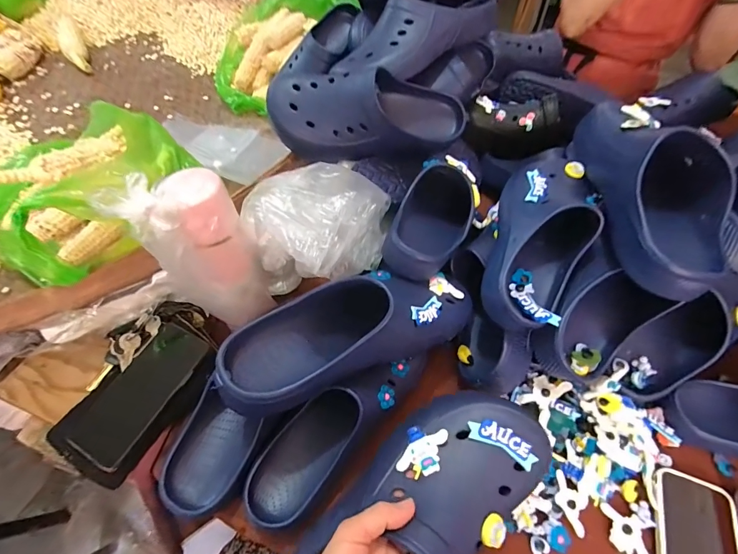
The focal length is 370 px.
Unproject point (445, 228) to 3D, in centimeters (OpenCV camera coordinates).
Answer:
(10.4, -6.6, 49.9)

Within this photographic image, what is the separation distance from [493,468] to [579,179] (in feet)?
1.26

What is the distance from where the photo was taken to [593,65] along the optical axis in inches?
42.50

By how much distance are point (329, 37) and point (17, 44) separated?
77.1 centimetres

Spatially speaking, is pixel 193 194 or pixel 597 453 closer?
pixel 193 194

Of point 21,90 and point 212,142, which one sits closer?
point 212,142

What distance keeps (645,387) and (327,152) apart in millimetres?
554

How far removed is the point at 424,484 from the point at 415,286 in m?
0.22

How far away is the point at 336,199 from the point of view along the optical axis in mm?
351

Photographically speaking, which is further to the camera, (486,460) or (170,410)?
(170,410)

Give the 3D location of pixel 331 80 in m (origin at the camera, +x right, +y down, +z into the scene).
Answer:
(-0.055, -0.288, 0.537)

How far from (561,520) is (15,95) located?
1247mm

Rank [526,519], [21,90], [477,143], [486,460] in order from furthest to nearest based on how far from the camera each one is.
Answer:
[21,90] → [477,143] → [526,519] → [486,460]

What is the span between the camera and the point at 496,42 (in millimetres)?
763

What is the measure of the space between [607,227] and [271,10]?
0.85m

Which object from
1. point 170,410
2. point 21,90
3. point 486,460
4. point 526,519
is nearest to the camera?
point 486,460

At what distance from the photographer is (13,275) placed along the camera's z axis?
57.6cm

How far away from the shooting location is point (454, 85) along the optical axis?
0.64 m

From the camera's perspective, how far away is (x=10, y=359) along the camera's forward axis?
0.51 metres

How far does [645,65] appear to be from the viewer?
3.478ft

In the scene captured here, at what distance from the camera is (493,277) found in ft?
1.43

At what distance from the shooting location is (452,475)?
32.4cm

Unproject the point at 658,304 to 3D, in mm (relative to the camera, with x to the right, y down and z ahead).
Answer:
(349, 33, 442)
